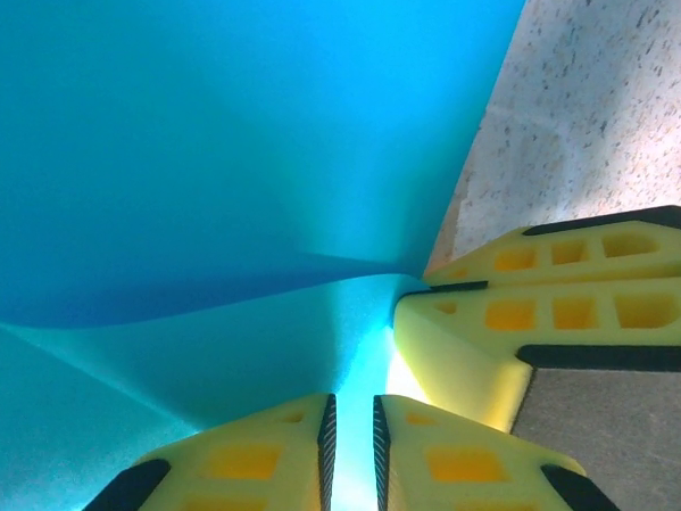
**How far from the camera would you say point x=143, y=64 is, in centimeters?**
Somewhere near 5.5 cm.

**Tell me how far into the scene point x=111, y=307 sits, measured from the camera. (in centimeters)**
Roughly 6.8 cm.

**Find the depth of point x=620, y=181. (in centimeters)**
Looks like 17.5 cm.

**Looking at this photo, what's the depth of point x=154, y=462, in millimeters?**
About 64 mm from the camera.

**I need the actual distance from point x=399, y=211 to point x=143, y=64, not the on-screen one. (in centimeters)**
It comes to 5.8 cm.

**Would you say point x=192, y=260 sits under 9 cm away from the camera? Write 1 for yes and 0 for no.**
1

